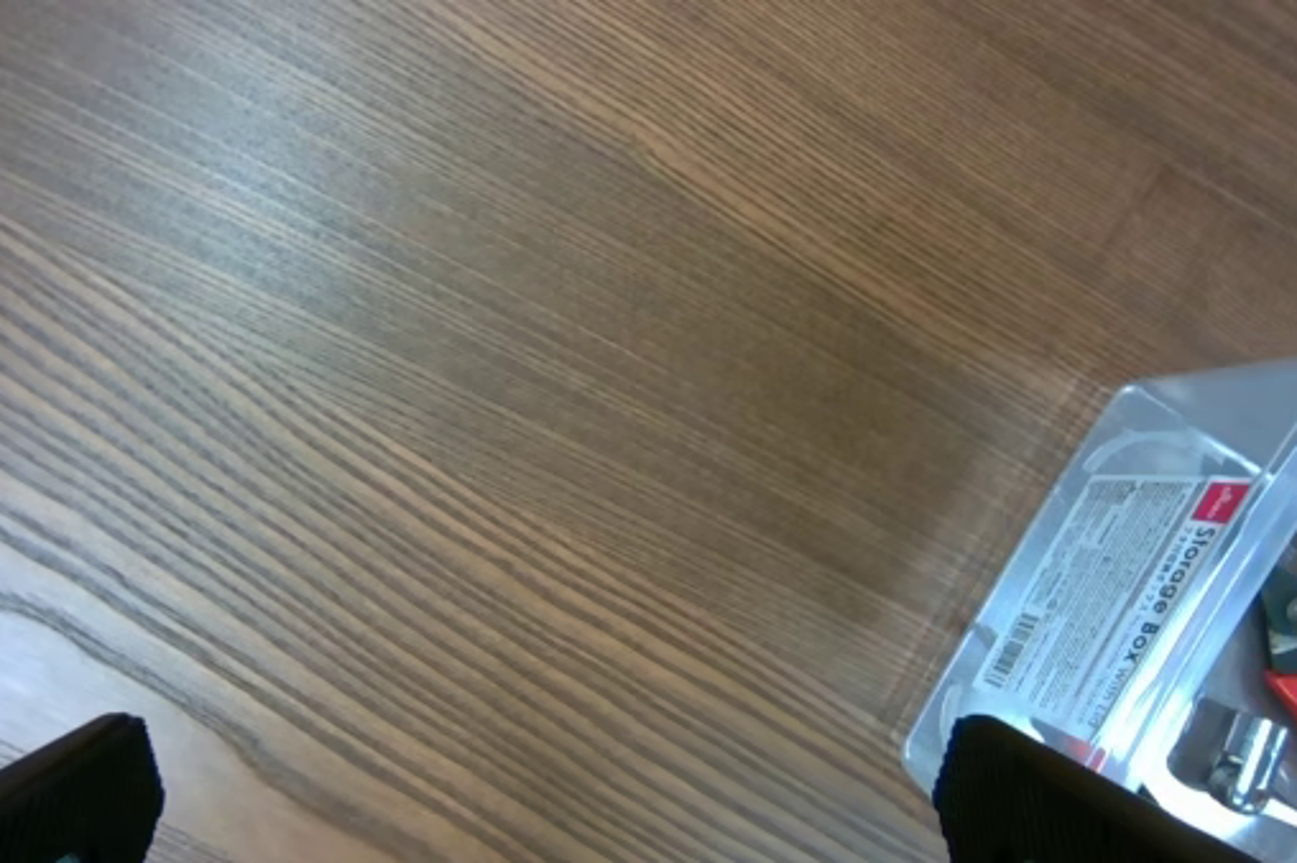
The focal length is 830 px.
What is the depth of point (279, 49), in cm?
26.5
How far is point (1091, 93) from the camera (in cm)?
28.8
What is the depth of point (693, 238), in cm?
27.9
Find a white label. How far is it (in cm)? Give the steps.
Pixel: (1147, 522)
Edges: (1030, 709), (1174, 477)
Size in pixels = √((1174 − 1030)² + (709 − 477)²) = 273 px
Actual size ≈ 7.9 cm
Depth = focal length × actual size ÷ size in pixels = 830 × 7.9 ÷ 273 = 24.0 cm
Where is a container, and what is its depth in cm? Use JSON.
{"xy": [1106, 654], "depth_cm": 22.4}
